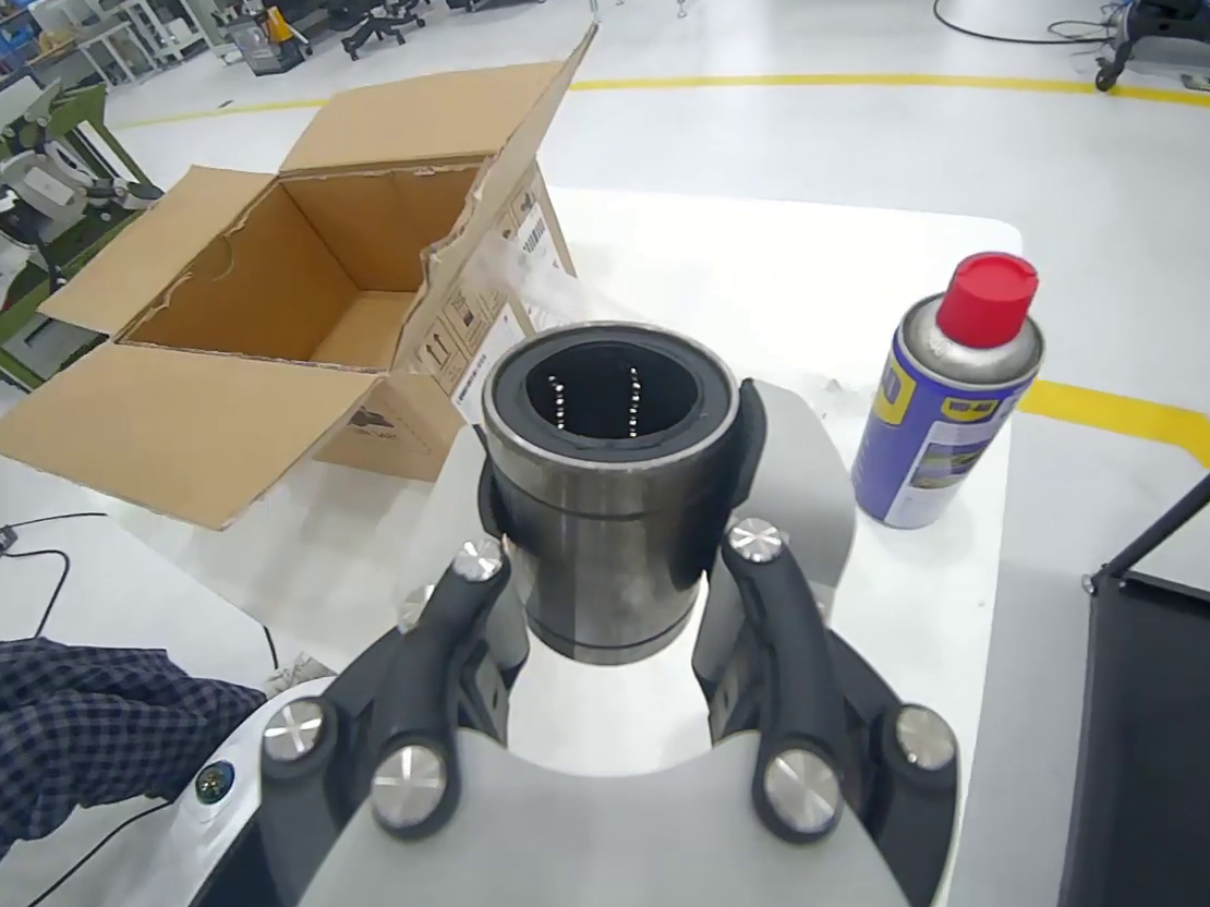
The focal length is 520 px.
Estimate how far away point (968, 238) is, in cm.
49.7
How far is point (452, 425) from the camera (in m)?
0.374
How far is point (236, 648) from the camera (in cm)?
109.8
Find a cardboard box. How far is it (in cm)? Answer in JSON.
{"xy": [318, 307], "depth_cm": 58.0}
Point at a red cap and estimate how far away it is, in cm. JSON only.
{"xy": [991, 288], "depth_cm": 21.5}
